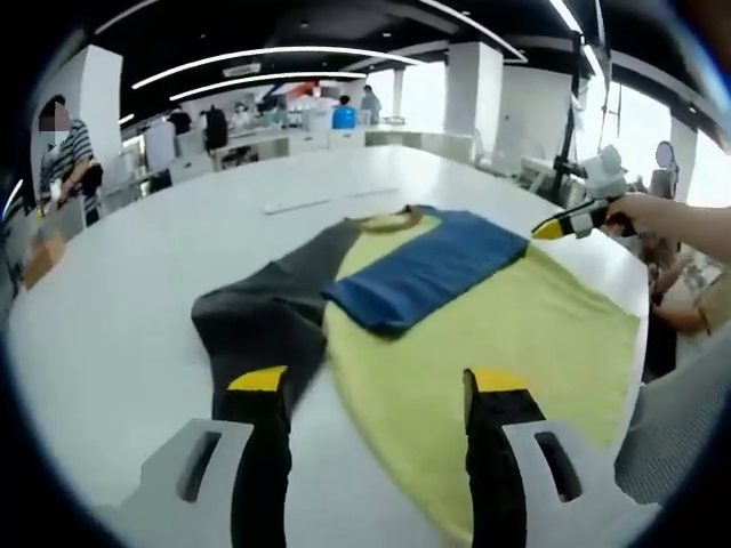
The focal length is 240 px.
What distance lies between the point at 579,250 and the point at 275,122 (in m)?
5.900

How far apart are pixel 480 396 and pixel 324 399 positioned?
118mm

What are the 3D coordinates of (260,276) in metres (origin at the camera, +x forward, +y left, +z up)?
(0.251, 0.129, -0.008)

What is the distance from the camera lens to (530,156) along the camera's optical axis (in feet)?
6.241

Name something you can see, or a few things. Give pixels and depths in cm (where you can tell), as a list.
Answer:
- brown collar (383, 219): 36.8 cm
- white worktop (137, 285)
- grey sleeve (268, 314): 17.6 cm
- blue sleeve (428, 268): 26.6 cm
- garment (457, 331): 20.4 cm

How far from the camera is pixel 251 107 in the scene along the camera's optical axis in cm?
415.1

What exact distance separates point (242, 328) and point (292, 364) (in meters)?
0.050

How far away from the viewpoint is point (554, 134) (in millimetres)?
2783

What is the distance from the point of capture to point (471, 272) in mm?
265

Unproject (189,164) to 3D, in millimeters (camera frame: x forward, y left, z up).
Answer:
(1559, 1701, 956)

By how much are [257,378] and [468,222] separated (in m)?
0.361

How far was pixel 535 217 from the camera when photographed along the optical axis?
1.499ft

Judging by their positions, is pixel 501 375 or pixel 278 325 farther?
pixel 278 325

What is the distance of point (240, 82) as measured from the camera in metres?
3.617

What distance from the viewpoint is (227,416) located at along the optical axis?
0.062 metres

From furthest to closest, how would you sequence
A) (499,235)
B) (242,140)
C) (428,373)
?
(242,140) → (499,235) → (428,373)

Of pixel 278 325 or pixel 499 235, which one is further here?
pixel 499 235

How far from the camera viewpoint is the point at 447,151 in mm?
2886
